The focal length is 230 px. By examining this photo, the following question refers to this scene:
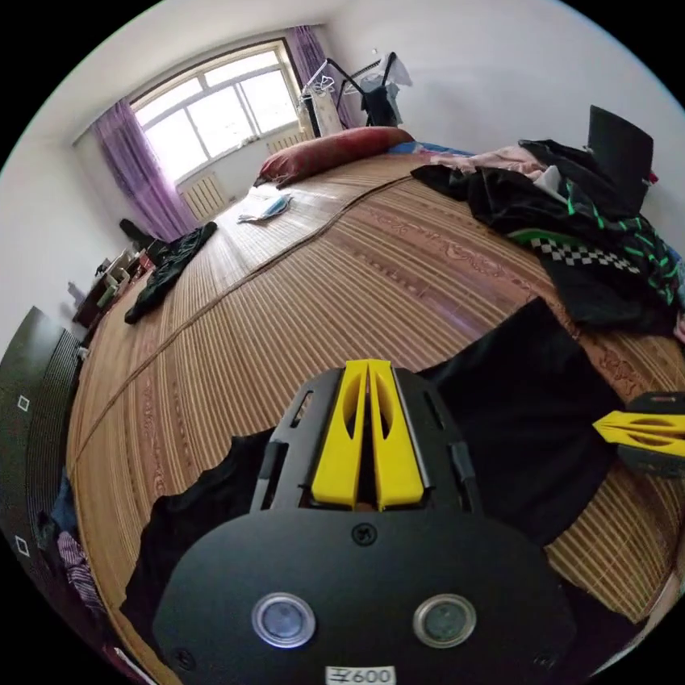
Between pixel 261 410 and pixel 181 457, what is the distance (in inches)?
7.16

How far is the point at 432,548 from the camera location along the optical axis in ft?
0.12

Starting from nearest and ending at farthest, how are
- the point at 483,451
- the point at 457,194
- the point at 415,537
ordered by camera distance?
the point at 415,537 → the point at 483,451 → the point at 457,194

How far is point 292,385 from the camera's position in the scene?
30.9 cm

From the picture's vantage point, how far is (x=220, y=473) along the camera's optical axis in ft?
0.84

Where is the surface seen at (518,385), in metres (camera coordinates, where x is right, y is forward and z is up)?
(0.202, 0.209, -0.046)

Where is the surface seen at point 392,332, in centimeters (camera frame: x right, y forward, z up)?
(7.0, 31.3, 1.4)

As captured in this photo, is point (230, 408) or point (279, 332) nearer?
point (230, 408)

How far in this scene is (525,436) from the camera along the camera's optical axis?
7.10 inches

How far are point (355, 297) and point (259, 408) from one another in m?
0.23

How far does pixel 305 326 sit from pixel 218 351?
0.18 meters

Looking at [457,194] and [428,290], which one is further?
[457,194]

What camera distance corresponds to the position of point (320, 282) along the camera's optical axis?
1.370 feet

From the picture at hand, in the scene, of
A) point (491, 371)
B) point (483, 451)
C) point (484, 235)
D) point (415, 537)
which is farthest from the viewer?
point (484, 235)

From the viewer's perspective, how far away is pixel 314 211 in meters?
0.60

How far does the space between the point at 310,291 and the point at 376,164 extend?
69.9 centimetres

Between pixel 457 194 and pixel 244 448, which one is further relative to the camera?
pixel 457 194

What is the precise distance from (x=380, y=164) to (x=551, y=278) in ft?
2.51

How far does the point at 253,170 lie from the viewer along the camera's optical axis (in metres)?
3.16

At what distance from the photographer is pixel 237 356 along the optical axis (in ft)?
1.22

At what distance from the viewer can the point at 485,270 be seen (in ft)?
0.99

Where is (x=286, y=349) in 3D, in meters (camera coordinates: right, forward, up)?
(-0.088, 0.350, -0.010)

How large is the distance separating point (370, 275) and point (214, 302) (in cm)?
36.9
